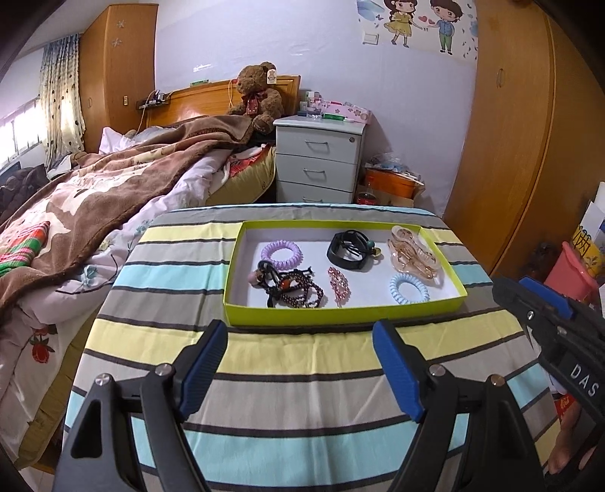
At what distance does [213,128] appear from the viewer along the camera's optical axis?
0.940 m

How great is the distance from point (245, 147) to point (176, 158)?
1.165 feet

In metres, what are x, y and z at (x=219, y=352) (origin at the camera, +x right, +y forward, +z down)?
(-0.037, 0.096, 0.042)

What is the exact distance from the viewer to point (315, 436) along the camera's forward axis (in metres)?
0.148

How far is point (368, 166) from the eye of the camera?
1230 millimetres

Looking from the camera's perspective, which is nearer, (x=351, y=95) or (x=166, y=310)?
(x=166, y=310)

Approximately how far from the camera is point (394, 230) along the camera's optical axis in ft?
1.023

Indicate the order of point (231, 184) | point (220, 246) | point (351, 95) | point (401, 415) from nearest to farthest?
1. point (401, 415)
2. point (220, 246)
3. point (231, 184)
4. point (351, 95)

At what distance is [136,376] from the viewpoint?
0.547 feet

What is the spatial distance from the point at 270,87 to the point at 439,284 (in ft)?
4.128

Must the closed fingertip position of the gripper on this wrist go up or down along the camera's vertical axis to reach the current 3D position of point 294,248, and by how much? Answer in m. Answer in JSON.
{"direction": "up", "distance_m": 0.051}

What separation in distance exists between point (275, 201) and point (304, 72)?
0.882 meters

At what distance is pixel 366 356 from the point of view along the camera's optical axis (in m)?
0.207

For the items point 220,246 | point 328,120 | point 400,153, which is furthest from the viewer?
point 400,153

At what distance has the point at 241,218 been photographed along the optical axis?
383 mm

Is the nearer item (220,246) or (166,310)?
(166,310)

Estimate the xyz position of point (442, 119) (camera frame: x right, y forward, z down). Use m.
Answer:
(0.851, 0.995, -0.839)

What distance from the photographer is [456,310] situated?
0.248 m

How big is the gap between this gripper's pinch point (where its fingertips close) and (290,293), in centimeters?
12.9

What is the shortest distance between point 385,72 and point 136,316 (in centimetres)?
153.5

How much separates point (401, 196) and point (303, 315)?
1.181 meters

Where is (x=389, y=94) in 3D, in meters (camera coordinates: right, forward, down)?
(0.527, 1.029, -0.973)

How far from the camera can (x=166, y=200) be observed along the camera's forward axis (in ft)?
1.808

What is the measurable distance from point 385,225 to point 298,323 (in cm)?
20.8

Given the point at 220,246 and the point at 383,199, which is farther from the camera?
the point at 383,199

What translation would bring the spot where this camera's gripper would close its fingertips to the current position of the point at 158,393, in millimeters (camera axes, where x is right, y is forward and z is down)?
(-47, -73, 9)

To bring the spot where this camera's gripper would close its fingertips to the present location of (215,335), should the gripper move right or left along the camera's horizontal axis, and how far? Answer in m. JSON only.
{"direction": "left", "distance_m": 0.038}
